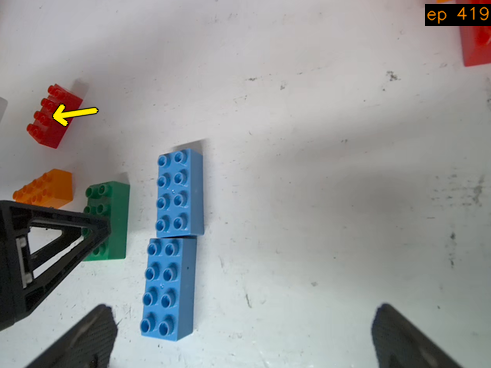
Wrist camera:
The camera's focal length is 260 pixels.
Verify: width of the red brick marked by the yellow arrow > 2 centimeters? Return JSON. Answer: {"value": true}
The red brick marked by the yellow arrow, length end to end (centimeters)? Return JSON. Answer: {"value_cm": 6.4}
